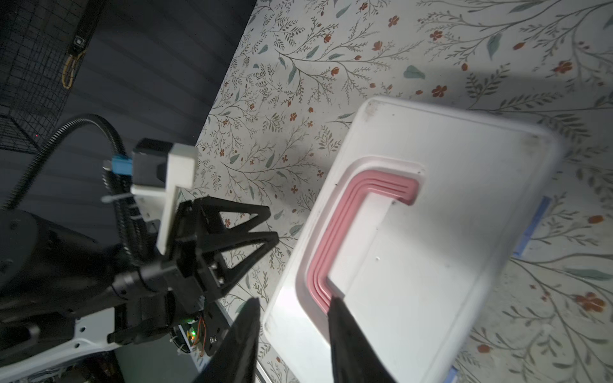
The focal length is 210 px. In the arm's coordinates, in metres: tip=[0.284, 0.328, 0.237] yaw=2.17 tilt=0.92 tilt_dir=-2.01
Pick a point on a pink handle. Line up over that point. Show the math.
Pink handle: pixel (394, 186)
Going straight down, the gripper lands at: (360, 284)
Gap right in the image: about 0.035 m
Gap up in the image: about 0.071 m
Image right, in the arm's axes = (cos(yaw), sin(yaw)) = (cos(2.17), sin(2.17)) = (-0.564, 0.826)
Image up, in the arm's axes = (-sin(yaw), cos(yaw)) = (-0.826, -0.564)
Move = gap right * image right + gap up * image up = 0.035 * (-0.564, 0.826) + 0.071 * (-0.826, -0.564) = (-0.078, -0.011) m
Goal = tip + move = (0.284, 0.328) + (-0.078, -0.011) = (0.206, 0.317) m
Distance to move = sqrt((-0.078)^2 + (-0.011)^2) = 0.079 m
Lined up before the move (within 0.02 m)? 0.079 >= 0.02, so no
